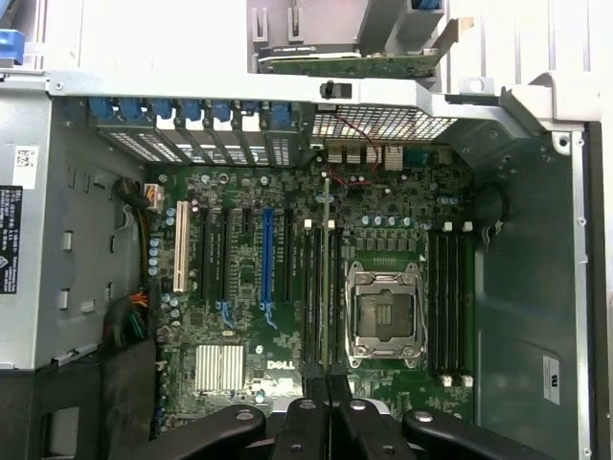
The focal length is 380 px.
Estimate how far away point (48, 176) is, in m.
0.226
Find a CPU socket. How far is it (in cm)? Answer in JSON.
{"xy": [384, 318], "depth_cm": 36.8}
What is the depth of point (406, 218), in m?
0.371
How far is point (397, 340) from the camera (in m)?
0.366
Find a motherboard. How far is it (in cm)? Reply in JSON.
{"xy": [337, 234], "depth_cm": 37.1}
